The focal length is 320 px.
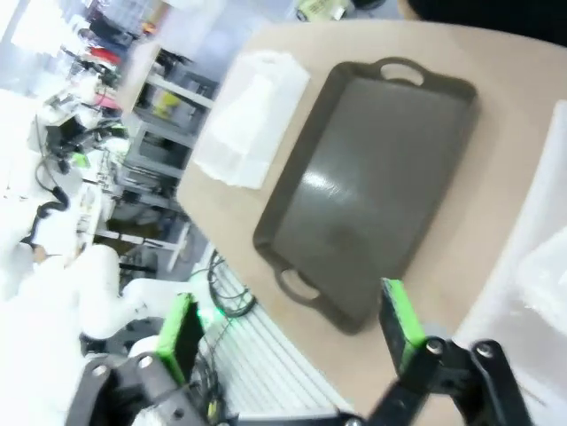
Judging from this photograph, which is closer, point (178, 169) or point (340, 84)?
point (340, 84)

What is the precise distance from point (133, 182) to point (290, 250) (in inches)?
90.01

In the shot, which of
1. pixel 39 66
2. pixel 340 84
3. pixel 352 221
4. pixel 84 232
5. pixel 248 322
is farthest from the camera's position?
pixel 39 66

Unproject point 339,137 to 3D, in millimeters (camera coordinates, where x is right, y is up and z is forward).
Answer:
(93, 138, 527)

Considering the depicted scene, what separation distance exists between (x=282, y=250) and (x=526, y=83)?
481mm

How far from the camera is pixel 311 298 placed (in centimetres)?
50.0

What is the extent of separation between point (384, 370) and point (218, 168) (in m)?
0.556

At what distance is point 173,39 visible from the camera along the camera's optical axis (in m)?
4.701

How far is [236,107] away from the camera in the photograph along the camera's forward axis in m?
0.667

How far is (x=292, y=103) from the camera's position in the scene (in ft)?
2.042

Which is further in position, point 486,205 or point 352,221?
point 352,221

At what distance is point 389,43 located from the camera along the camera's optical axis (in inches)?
19.42

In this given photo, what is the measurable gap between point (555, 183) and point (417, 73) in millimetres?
257

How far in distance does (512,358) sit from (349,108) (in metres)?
0.452

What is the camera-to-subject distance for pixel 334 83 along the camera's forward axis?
0.538 metres

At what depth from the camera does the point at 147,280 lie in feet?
2.712

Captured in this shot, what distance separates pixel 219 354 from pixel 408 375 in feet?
2.977

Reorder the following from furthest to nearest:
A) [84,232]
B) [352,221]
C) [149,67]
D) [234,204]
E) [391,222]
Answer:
[84,232] → [149,67] → [234,204] → [352,221] → [391,222]

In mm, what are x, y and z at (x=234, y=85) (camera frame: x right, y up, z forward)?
(-122, 321, 723)

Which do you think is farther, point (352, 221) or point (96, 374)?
point (352, 221)

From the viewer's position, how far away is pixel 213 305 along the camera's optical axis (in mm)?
916

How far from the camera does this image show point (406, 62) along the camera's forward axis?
41.1 cm

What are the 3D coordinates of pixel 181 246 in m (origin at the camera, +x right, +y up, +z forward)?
(-0.909, -0.241, 2.709)
